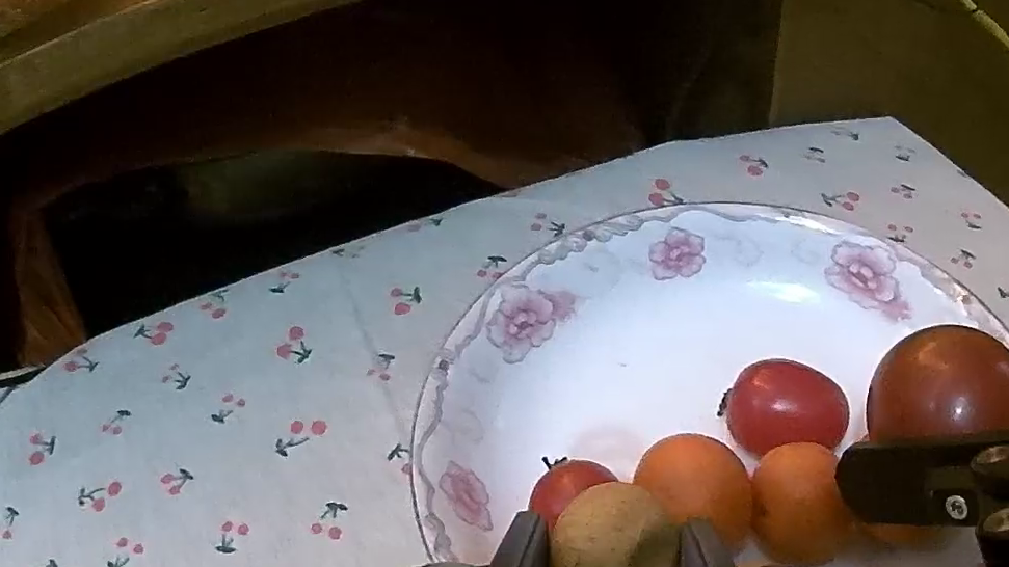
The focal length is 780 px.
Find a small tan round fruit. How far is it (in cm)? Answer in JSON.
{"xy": [613, 543], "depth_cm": 14.2}
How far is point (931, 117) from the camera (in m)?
0.386
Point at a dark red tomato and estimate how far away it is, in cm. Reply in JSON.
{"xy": [780, 403], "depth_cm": 20.7}
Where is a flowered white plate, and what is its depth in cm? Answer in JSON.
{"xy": [613, 338], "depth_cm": 25.1}
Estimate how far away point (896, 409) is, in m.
0.159
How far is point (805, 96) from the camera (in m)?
0.357
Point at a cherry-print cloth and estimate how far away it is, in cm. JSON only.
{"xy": [221, 446], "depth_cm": 23.7}
